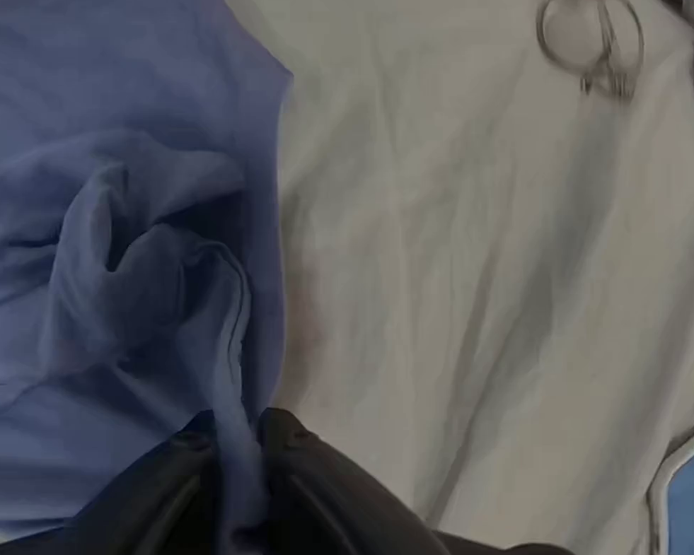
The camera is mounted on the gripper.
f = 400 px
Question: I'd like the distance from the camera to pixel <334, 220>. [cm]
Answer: 15.6 centimeters

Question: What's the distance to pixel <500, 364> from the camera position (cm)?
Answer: 14.4 centimeters

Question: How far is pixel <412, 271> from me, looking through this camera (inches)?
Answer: 6.0 inches

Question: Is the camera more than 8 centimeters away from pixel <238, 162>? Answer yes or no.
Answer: Yes

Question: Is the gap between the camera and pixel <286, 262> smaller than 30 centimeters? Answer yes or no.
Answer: Yes

